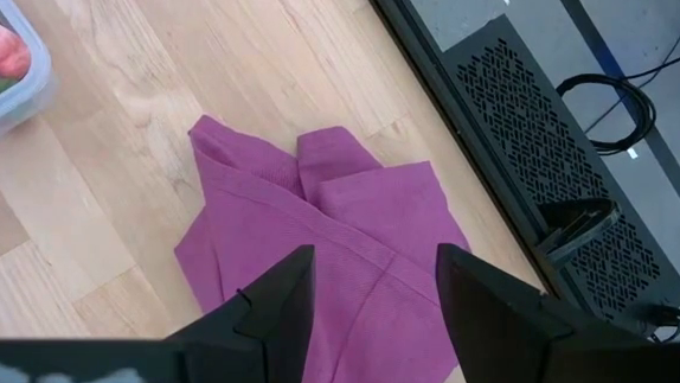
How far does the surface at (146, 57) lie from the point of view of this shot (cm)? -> roughly 27 cm
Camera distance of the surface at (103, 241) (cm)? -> roughly 26 cm
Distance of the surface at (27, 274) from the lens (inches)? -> roughly 10 in
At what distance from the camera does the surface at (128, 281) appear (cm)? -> roughly 26 cm
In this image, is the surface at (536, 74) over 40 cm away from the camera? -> yep
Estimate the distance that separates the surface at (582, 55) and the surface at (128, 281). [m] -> roughly 1.57 m
